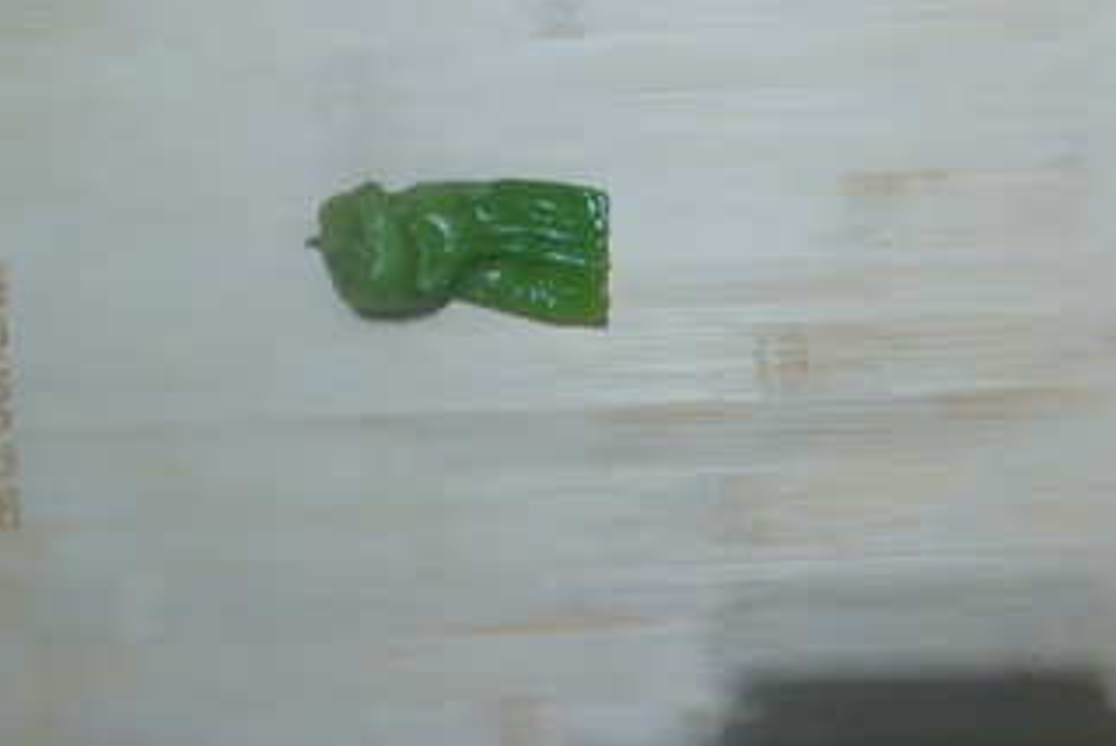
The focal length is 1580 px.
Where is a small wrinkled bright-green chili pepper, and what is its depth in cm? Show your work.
Location: (498, 246)
Opposite edges: (323, 252), (606, 252)
Apparent size = 606 - 323 = 283 px
Actual size ≈ 7.0 cm
Distance from the camera = focal length · actual size / apparent size = 1580 · 7.0 / 283 = 39.1 cm
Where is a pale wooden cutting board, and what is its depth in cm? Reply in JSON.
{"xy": [372, 579], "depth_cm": 41.3}
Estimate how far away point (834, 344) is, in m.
0.41
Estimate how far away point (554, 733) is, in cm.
41.5
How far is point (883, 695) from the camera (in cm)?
41.5
